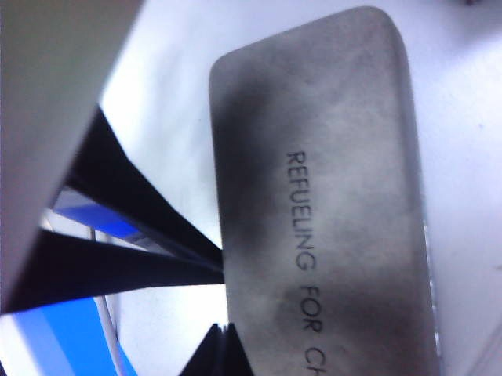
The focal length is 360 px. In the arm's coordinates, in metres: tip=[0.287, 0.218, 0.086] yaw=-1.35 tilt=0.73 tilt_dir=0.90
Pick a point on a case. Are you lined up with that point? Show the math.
Case: pixel (337, 179)
Going straight down, the gripper lands at: (264, 301)
Offset right in the image ~ 0.023 m
Offset up in the image ~ 0.040 m
Image right, in the arm's axes = (cos(yaw), sin(yaw)) = (cos(-1.35), sin(-1.35)) = (0.219, -0.976)
Image up, in the arm's axes = (-sin(yaw), cos(yaw)) = (0.976, 0.219)
Move = offset right * image right + offset up * image up = 0.023 * (0.219, -0.976) + 0.040 * (0.976, 0.219) = (0.044, -0.014) m
Target = tip + move = (0.287, 0.218) + (0.044, -0.014) = (0.331, 0.204) m
Length of the move = sqrt(0.044**2 + (-0.014)**2) = 0.046 m
Lined up (within 0.02 m)? 0.046 >= 0.02, so no
